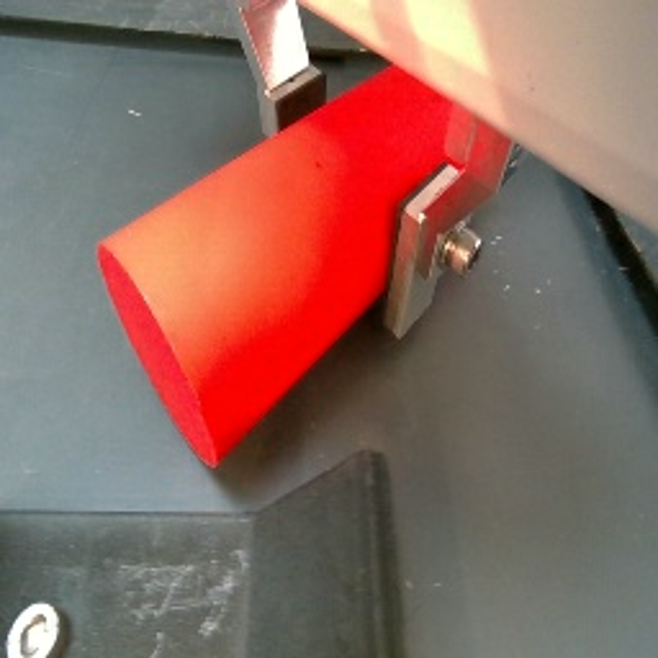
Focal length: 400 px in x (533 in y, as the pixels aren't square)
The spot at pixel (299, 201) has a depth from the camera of 99 millimeters.
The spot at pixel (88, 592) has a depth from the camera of 95 millimeters.
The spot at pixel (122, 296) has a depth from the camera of 99 millimeters.
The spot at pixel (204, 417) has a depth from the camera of 86 millimeters.
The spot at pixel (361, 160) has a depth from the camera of 111 millimeters.
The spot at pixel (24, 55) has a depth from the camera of 224 millimeters.
